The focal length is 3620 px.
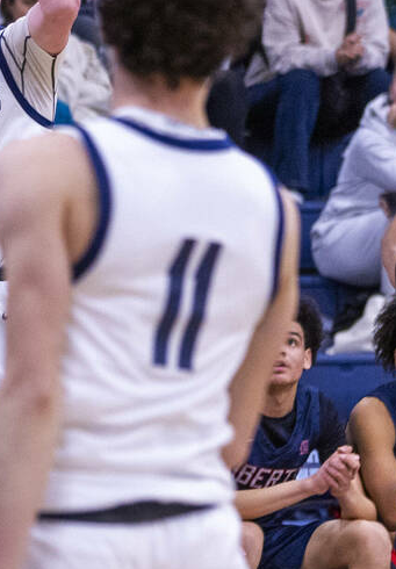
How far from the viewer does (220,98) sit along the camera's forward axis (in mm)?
17539

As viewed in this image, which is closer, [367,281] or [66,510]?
[66,510]

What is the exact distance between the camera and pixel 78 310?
490cm

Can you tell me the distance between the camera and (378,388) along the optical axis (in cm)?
1271

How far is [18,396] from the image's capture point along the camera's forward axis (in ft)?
15.6

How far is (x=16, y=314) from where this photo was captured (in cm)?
476

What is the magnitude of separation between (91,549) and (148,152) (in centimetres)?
55

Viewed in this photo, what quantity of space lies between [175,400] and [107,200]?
0.33 metres

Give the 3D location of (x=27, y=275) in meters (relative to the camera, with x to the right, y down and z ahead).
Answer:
(-0.22, -0.01, 4.73)

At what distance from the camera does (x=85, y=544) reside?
4.80m

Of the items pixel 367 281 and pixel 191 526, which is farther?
pixel 367 281

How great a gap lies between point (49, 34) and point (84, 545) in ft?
13.1

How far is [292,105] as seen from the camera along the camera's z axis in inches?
704

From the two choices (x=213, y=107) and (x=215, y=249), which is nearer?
(x=215, y=249)

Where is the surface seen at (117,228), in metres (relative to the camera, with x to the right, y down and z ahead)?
(-0.11, -0.07, 4.82)

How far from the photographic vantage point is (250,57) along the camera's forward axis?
61.2 feet

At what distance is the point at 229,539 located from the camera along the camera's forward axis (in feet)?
16.5

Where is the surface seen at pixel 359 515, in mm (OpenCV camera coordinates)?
(542, 774, 12138)

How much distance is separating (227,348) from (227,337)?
0.09 feet

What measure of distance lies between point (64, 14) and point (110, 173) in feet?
12.3

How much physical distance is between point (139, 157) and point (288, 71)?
1312 cm
